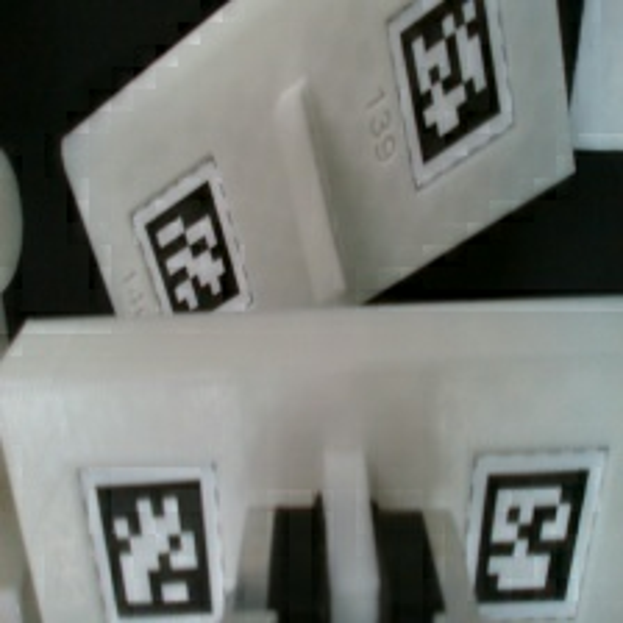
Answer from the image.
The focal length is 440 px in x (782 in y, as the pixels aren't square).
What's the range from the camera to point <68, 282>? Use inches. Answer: Around 5.5 in.
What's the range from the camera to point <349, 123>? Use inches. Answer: Around 4.4 in.
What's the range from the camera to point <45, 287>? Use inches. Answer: Around 5.6 in.
